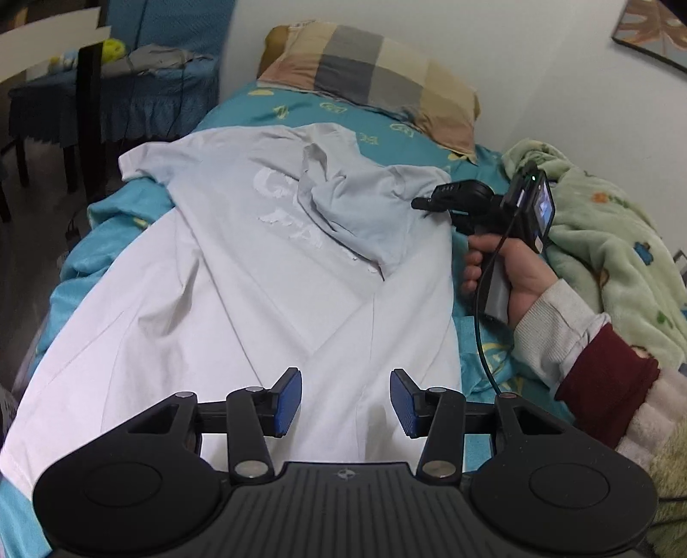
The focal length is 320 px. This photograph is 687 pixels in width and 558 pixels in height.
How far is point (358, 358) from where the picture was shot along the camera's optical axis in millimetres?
247

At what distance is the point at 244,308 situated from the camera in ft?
0.815

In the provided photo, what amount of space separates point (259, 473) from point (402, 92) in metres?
1.054

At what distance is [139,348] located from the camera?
0.186m

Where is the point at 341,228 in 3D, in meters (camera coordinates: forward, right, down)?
(0.358, -0.006, -0.081)

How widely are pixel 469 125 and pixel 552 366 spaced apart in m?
0.958

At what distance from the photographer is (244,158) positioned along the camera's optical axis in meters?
0.395

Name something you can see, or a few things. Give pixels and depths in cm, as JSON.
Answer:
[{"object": "checked pillow", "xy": [378, 82], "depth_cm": 81.4}, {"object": "white T-shirt", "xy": [241, 301], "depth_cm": 25.1}, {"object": "teal bedsheet", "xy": [95, 253], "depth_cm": 24.7}, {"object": "green fleece blanket", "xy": [610, 258], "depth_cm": 36.2}]

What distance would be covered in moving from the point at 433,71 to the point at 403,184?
31.20 inches

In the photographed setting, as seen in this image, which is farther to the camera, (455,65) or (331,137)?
(455,65)

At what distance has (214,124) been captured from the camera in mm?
494

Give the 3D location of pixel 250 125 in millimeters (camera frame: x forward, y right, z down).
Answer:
(508, -176, -322)

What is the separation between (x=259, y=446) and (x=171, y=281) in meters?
0.210

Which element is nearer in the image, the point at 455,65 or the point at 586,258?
the point at 586,258

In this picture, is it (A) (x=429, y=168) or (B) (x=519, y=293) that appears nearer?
(B) (x=519, y=293)

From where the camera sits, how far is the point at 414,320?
11.42 inches

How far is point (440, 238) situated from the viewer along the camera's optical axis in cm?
38.4

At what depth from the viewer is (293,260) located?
0.989ft
